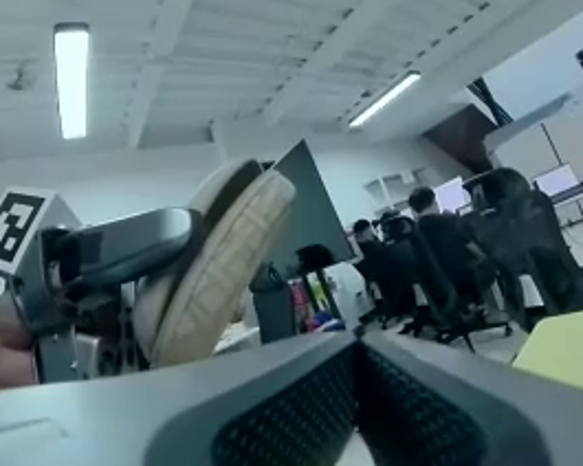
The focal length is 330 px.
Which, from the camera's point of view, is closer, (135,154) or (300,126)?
(135,154)

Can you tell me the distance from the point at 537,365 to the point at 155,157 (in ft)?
11.950

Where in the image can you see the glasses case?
[214, 262]

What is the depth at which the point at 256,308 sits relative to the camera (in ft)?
7.535

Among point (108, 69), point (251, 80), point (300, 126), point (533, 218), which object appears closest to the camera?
point (533, 218)

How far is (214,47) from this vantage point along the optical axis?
247.5 centimetres

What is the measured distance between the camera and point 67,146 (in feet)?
9.936

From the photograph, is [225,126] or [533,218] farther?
[225,126]

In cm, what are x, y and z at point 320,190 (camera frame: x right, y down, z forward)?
(15.1, -23.0, 178.7)

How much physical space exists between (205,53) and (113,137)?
143.8cm

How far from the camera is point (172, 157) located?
352.4cm

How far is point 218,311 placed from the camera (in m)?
0.195

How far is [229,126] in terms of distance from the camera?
3.740 m

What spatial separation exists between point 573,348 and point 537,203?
2.705ft

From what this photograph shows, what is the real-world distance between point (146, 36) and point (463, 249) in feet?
8.883

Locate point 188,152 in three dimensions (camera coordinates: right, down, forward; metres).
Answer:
(-1.163, -0.852, 3.625)

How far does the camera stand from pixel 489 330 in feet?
7.395

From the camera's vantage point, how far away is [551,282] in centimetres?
119.2
